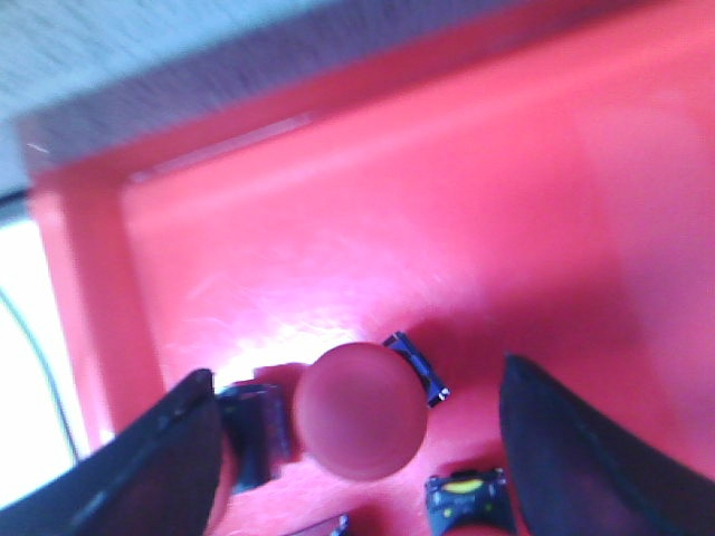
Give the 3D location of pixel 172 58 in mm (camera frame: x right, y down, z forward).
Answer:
(-49, -53, 149)

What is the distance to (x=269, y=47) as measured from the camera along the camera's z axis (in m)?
0.16

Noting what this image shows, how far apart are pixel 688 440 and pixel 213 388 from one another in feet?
0.61

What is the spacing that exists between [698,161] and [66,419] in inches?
11.34

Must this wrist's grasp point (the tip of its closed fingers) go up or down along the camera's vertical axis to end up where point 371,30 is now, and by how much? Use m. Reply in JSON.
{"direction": "up", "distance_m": 0.098}

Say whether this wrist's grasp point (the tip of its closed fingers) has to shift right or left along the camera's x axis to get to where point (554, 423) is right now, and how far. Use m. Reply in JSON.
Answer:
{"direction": "right", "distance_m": 0.028}

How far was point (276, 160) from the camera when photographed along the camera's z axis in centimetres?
24.1

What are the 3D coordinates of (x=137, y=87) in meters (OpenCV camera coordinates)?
(-0.062, -0.048, 0.158)

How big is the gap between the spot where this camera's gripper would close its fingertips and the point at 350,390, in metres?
0.04

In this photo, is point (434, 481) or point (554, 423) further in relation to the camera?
point (434, 481)

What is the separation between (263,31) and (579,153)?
13.9cm

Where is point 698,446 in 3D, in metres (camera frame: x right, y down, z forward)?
(0.128, 0.071, 0.206)

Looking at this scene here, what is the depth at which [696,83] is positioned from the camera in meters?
0.22

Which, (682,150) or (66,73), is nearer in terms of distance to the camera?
(66,73)

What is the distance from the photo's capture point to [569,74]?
0.23 metres

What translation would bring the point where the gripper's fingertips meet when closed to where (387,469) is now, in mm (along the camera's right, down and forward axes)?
(6, 26, 32)

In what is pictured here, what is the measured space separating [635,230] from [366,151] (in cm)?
11.2

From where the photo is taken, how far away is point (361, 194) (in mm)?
235

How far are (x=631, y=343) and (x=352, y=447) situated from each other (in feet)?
0.41

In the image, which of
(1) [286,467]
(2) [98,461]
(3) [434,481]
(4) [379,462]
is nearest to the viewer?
(2) [98,461]

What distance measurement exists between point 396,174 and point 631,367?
0.12m

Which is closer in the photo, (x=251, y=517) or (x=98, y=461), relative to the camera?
(x=98, y=461)

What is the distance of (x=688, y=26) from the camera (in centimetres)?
21.9

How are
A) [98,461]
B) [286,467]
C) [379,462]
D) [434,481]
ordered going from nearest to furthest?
[98,461], [379,462], [434,481], [286,467]

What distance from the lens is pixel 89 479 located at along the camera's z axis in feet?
0.24

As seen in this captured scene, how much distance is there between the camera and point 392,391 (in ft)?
0.49

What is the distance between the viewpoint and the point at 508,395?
108 millimetres
